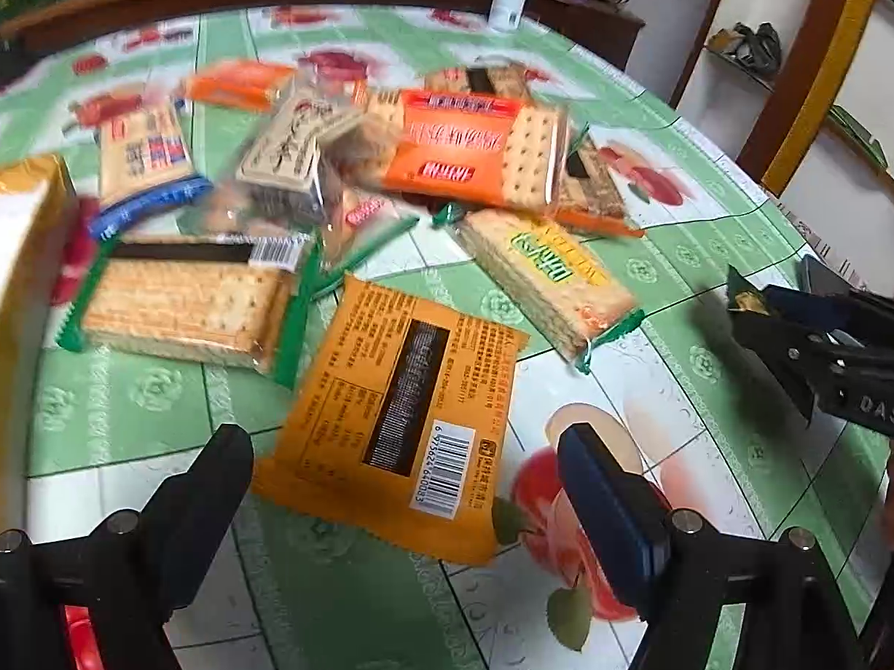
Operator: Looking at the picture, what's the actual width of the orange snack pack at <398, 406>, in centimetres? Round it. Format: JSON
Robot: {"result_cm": 7}
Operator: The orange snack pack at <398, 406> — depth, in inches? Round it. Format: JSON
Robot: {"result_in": 6}
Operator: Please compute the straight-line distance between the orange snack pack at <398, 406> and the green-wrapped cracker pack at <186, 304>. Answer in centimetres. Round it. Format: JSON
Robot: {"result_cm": 8}
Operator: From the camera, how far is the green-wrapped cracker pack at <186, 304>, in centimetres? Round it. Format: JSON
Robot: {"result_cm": 14}
